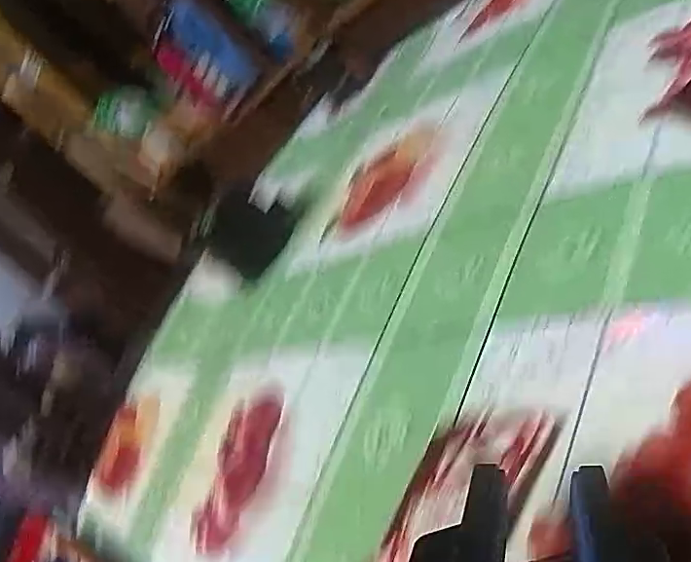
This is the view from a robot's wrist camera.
- I'm trying to figure out how much farther back the point at (527, 230) is than the point at (611, 304). Any idea (meters)? Digits only.
= 0.053
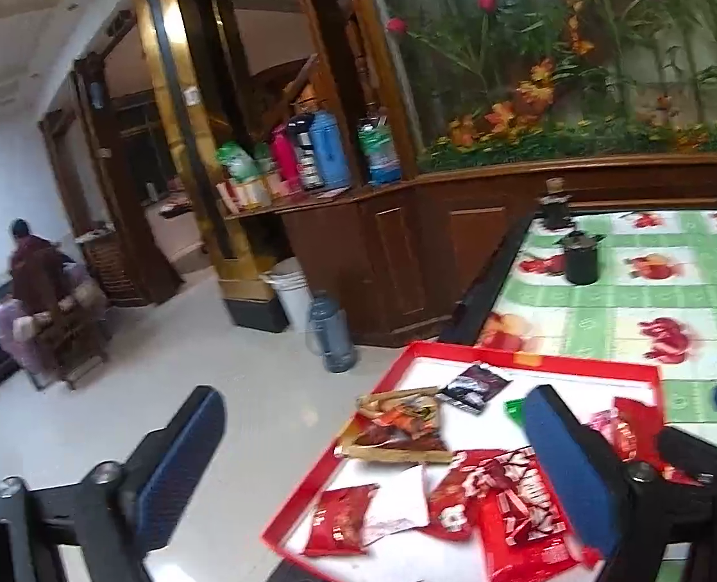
- I'm trying to figure out how much farther back the point at (103, 335) is than the point at (395, 56). Any idea (meters)? Digits only.
= 1.677
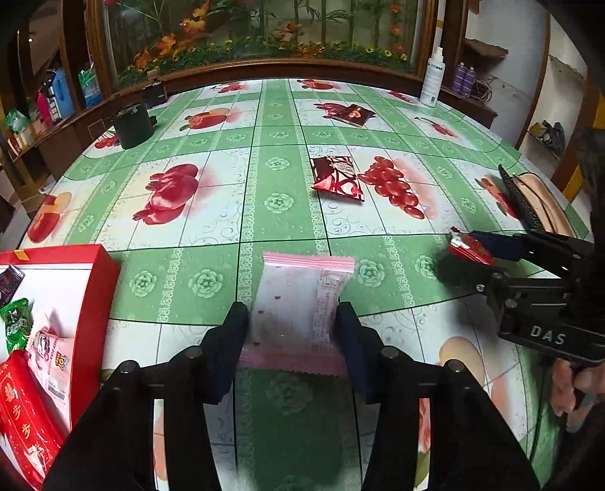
- I'm trying to figure out how much farther back the point at (190, 123) is than the point at (233, 411). Any idea (meters)? Digits only.
= 0.206
